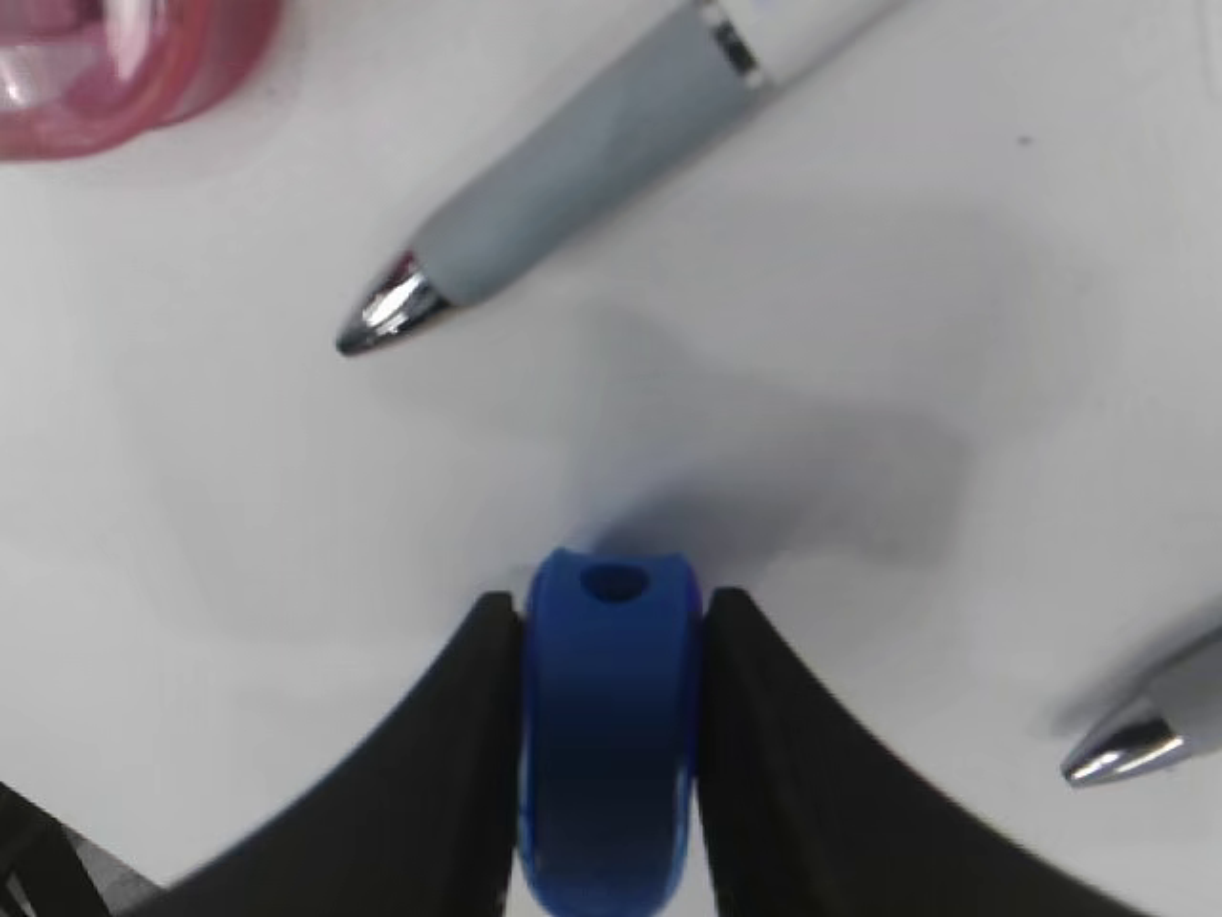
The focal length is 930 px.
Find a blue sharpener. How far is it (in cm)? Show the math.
Pixel: (608, 734)
Opposite edges: (521, 731), (696, 738)
Span in pixels = √((696 - 521)² + (738 - 731)²) = 175 px
Physical span ≈ 1.9 cm
Depth = focal length × physical span / span in pixels = 930 × 1.9 / 175 = 10.1 cm
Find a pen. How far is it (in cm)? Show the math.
Pixel: (594, 144)
Opposite edges: (568, 101), (632, 192)
Span in pixels = √((632 - 568)² + (192 - 101)²) = 111 px
Physical span ≈ 1.1 cm
Depth = focal length × physical span / span in pixels = 930 × 1.1 / 111 = 9.2 cm
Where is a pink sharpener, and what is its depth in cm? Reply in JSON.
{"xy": [105, 65], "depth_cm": 9.0}
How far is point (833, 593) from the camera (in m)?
0.128
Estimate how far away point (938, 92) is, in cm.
9.8
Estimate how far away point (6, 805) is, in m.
0.167
